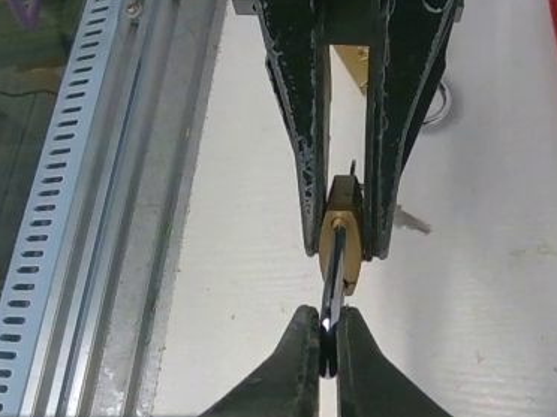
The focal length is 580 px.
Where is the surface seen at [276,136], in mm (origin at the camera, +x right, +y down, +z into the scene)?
(0, -42, 356)

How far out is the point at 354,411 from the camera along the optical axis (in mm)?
79

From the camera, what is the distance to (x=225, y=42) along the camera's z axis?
1.323 feet

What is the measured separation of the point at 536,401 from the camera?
0.800 feet

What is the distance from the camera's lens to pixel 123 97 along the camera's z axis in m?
0.420

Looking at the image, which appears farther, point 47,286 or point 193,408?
point 47,286

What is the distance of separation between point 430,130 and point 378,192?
16.4 cm

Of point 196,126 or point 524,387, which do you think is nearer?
point 524,387

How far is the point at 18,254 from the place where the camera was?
39.9cm

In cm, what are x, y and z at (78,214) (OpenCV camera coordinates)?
(-12.8, 0.5, 39.2)

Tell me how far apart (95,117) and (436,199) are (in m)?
0.249

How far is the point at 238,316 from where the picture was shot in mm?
317

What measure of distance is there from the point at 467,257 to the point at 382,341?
6.0 cm

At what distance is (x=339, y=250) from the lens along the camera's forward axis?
0.542 feet

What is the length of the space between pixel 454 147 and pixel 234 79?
153 mm

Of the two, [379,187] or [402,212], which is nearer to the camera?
[379,187]

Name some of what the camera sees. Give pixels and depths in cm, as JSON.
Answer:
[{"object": "slotted aluminium rail", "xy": [111, 159], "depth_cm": 40.0}]

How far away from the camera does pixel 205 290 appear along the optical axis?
331mm
